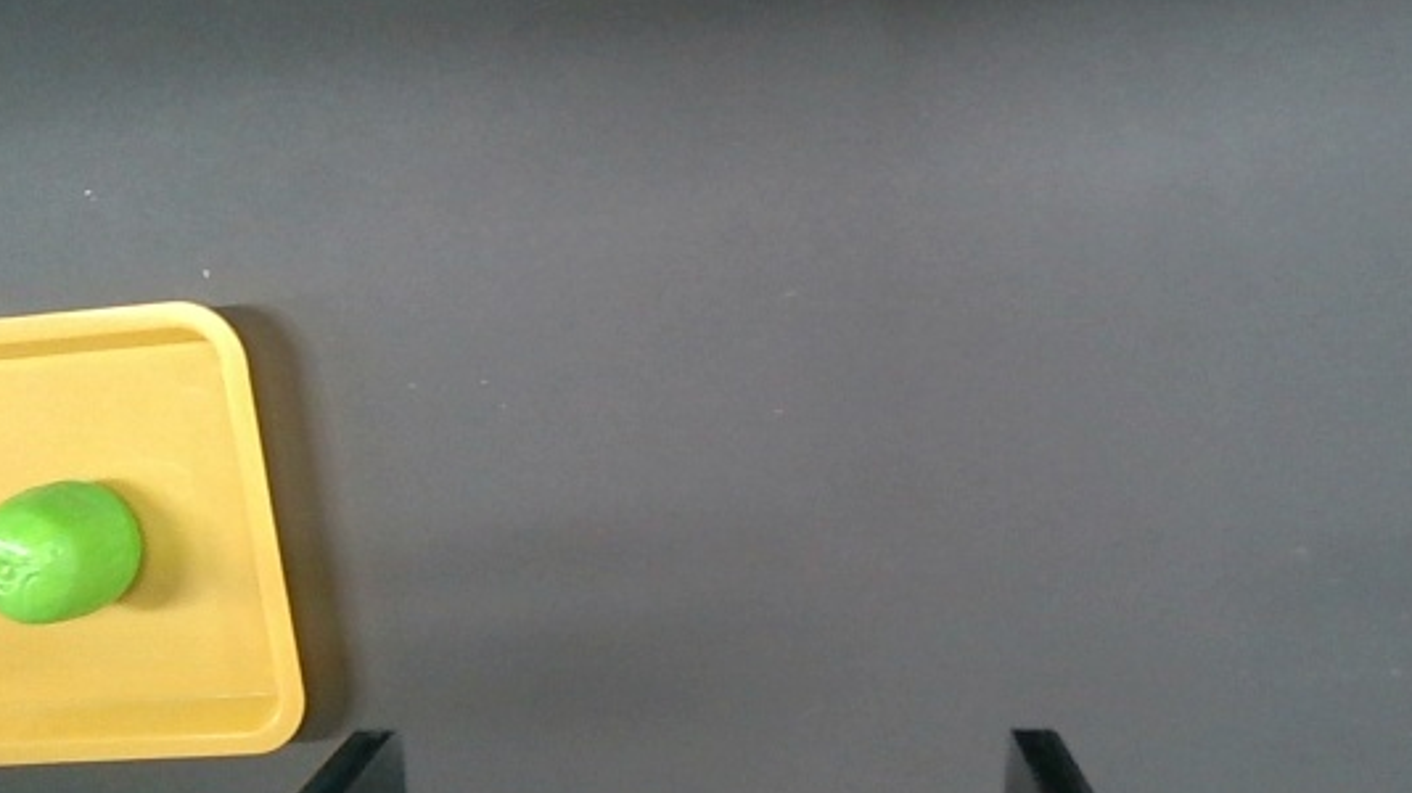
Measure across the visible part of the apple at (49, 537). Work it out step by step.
Actual size ≈ 7.4 cm
Endpoints: (37, 487), (69, 618)
Apparent size = √((69 - 37)² + (618 - 487)²) = 135 px
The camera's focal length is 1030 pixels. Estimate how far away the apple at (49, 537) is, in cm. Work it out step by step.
Distance = focal length · actual size / apparent size = 1030 · 7.4 / 135 = 56.5 cm
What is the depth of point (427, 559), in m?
0.592
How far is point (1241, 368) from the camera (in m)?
0.535
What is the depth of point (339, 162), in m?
0.561
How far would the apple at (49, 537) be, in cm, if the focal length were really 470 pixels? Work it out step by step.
Distance = focal length · actual size / apparent size = 470 · 7.4 / 135 = 25.8 cm
